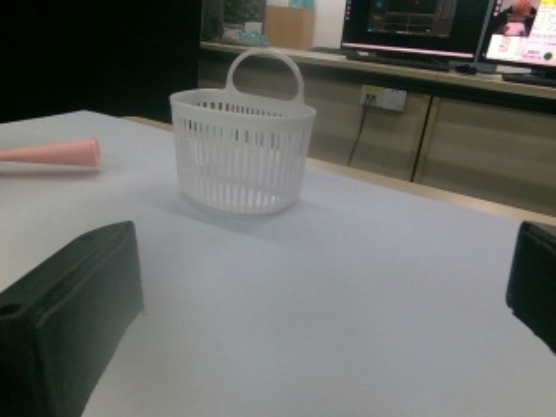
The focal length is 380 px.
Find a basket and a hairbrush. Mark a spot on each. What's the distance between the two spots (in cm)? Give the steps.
Basket: pixel (242, 155), depth ≈ 32.1 cm
Hairbrush: pixel (25, 152), depth ≈ 37.1 cm
Offset across the image ≈ 22.2 cm
Depth offset = 37.1 − 32.1 = 5.0 cm
Distance = √(offset across the image² + depth offset²) = √(22.2² + 5.0²) = 22.8 cm
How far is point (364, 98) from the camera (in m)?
1.451
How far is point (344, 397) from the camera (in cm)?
18.5
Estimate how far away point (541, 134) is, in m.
1.297
